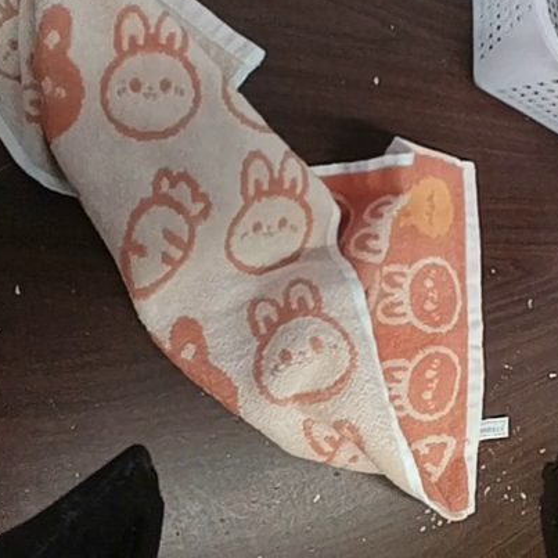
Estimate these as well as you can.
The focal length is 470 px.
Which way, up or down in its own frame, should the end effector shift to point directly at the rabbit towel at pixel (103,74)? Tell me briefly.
You'd move up.
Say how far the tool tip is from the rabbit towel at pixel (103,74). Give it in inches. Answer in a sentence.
From the end effector fingertips to the rabbit towel at pixel (103,74) it is 7.6 in.
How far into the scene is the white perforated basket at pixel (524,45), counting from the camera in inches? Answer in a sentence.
The estimated depth of the white perforated basket from the camera is 11.9 in.
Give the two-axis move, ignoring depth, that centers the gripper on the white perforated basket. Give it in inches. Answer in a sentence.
Before approaching the white perforated basket, the arm must first move 4.9 in right and 3.6 in up.
